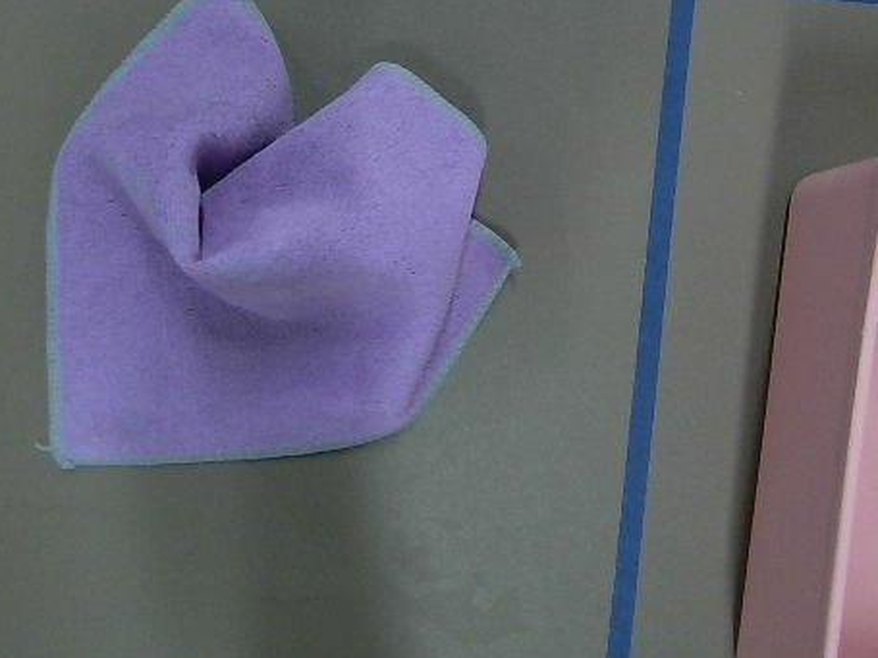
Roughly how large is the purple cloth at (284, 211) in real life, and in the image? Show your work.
Physical size: about 20.2 cm
Edge pixels: (125, 461), (378, 64)
Size in the image = sqrt((378 - 125)^2 + (461 - 64)^2) = 471 px
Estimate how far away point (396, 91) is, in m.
0.357
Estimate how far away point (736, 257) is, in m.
0.386
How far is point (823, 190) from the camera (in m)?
0.346
